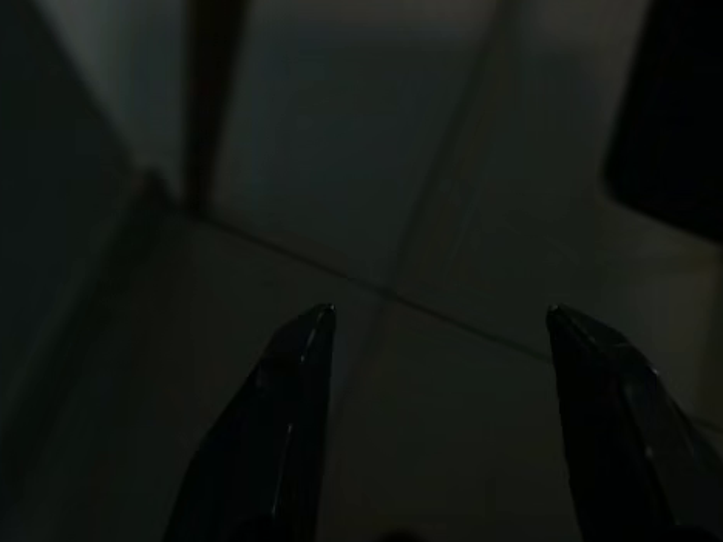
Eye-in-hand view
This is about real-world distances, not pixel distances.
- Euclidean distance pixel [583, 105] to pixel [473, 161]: 18.2 cm.
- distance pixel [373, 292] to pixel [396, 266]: 4.3 cm.
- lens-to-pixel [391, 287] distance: 74.4 cm.
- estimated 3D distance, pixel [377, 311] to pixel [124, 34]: 48.5 cm.
